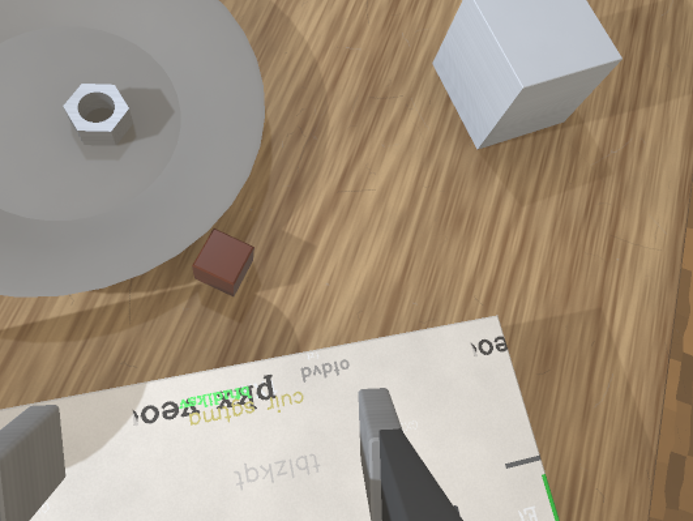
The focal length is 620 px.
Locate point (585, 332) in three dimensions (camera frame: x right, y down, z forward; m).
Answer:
(0.120, 0.036, 0.312)

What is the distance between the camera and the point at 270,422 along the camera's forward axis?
23.4 centimetres

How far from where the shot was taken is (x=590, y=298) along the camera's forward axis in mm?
319

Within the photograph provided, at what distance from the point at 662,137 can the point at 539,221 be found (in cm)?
10.1

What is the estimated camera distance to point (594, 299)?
1.046 feet

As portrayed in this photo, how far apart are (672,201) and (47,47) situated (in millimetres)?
344

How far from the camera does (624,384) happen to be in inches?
12.05

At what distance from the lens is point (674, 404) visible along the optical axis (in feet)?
3.308

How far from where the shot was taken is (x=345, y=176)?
318 millimetres

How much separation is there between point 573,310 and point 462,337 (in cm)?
8.8

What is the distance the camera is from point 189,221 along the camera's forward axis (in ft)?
0.907

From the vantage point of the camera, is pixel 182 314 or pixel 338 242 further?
pixel 338 242

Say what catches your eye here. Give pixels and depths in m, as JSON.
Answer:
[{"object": "block", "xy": [223, 261], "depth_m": 0.271}, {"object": "box", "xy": [286, 460], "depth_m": 0.230}, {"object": "cube", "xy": [522, 55], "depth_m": 0.289}, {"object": "nut", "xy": [95, 101], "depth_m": 0.297}, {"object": "plate", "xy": [20, 140], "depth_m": 0.290}]

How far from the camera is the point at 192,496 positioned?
22.1cm

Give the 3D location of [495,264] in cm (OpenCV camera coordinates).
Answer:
(7.6, 0.2, 31.6)

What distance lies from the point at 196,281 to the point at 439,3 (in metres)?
0.220

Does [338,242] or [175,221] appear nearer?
[175,221]
